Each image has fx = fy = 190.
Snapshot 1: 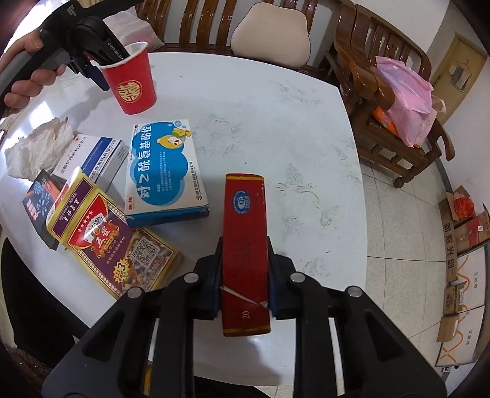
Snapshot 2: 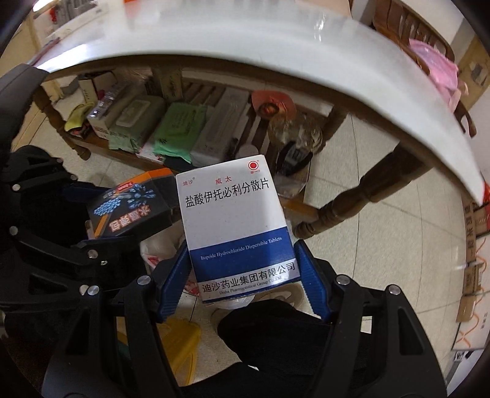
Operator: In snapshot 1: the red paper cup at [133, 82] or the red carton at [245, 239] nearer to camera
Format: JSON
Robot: {"value": "red carton"}
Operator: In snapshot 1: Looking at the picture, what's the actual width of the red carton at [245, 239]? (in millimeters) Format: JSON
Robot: {"value_mm": 22}
